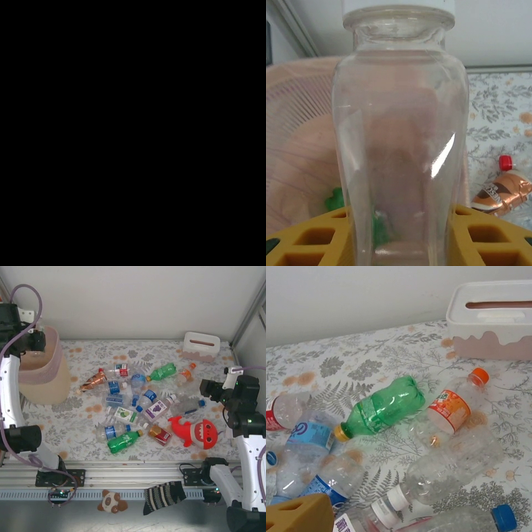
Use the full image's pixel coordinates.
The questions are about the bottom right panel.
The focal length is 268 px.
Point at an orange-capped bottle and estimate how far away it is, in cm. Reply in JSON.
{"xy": [452, 406], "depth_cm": 39.3}
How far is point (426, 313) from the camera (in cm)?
65.1
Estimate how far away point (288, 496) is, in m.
0.387
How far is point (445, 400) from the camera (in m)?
0.397
